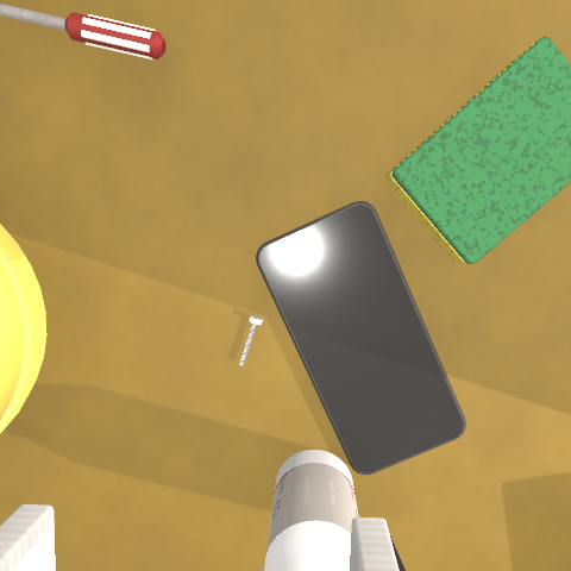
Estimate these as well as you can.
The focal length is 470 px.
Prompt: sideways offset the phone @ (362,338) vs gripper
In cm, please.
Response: 5.7 centimetres right

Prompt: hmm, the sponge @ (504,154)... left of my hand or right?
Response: right

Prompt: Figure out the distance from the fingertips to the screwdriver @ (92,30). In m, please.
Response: 0.234 metres

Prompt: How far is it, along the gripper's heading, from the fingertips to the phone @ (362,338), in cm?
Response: 13.2 centimetres

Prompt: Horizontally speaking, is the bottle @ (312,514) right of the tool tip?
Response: yes

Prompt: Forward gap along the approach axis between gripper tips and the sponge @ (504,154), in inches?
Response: 4.3 inches

